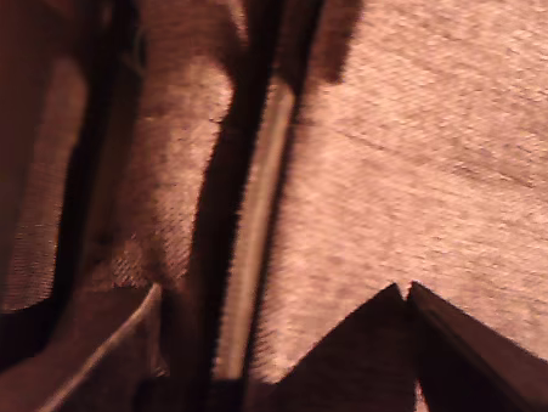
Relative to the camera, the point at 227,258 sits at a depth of 128 mm.
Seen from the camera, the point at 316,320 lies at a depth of 129 mm.
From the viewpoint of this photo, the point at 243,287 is 126 mm away.
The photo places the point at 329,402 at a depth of 125 mm.
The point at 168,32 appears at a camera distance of 132 mm.
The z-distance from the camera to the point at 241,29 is 130 mm.
